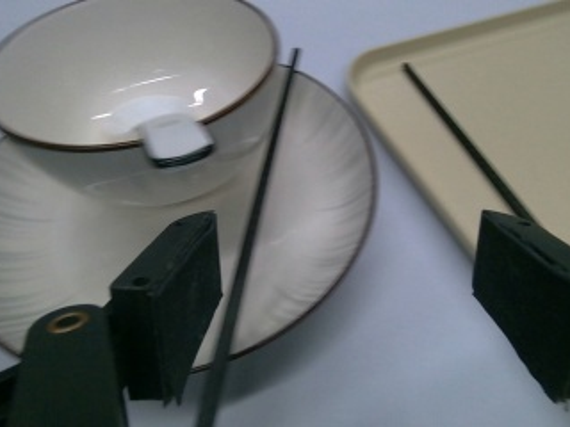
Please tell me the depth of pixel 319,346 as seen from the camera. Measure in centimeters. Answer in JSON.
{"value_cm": 15.8}
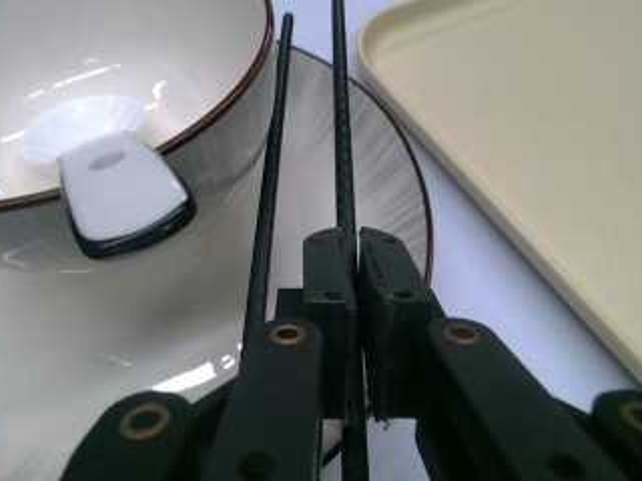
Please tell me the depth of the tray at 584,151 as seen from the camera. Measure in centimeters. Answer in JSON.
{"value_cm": 18.2}
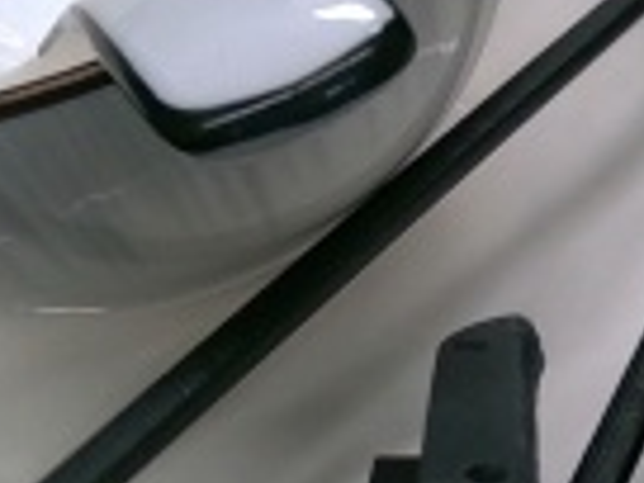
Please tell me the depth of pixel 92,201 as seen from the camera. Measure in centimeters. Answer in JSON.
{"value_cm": 10.2}
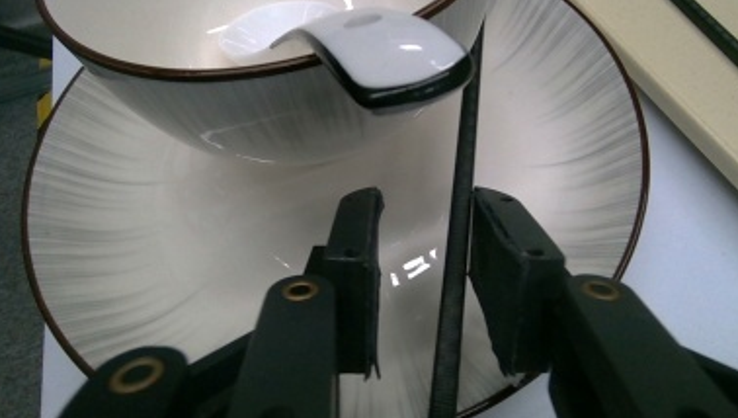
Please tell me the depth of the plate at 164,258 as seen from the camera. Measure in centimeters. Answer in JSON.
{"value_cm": 13.6}
